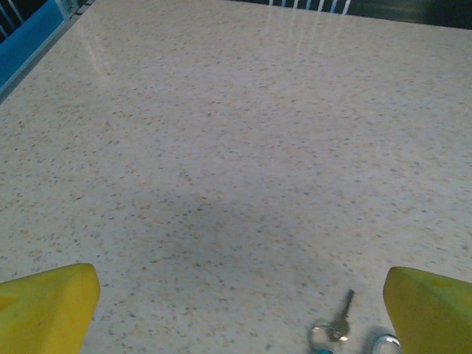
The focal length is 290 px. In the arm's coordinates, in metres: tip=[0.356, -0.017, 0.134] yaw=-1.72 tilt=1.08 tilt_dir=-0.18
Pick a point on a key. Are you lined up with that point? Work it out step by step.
Key: pixel (338, 331)
Spot straight below the gripper: (229, 330)
Offset right in the picture ≈ 0.074 m
Offset up in the picture ≈ 0.000 m
Picture right, in the arm's axes = (cos(yaw), sin(yaw)) = (cos(-1.72), sin(-1.72)) = (-0.149, -0.989)
Picture up, in the arm's axes = (-sin(yaw), cos(yaw)) = (0.989, -0.149)
Move = offset right · picture right + offset up · picture up = 0.074 · (-0.149, -0.989) + 0.000 · (0.989, -0.149) = (-0.011, -0.073) m
New position = tip + move = (0.356, -0.017) + (-0.011, -0.073) = (0.345, -0.090) m
Distance to move = √((-0.011)² + (-0.073)²) = 0.074 m
Lined up (within 0.02 m)? 0.074 ≥ 0.02, so no
